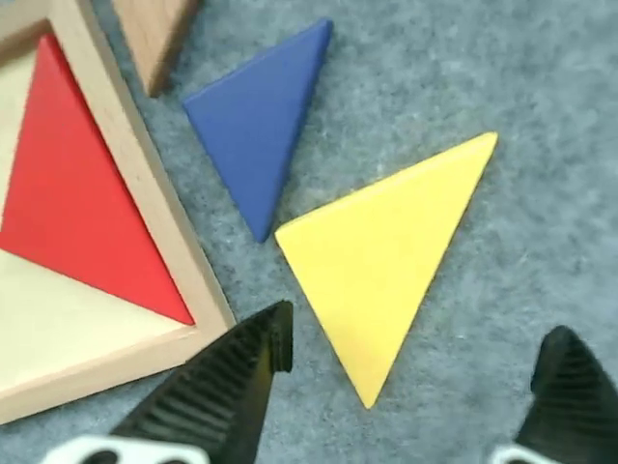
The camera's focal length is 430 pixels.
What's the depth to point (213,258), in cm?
14.4 cm

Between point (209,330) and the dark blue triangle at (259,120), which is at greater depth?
point (209,330)

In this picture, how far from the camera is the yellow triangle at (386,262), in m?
0.130 m

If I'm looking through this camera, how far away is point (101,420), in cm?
16.7 cm

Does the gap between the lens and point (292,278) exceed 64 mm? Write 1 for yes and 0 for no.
1

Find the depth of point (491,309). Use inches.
5.5 in

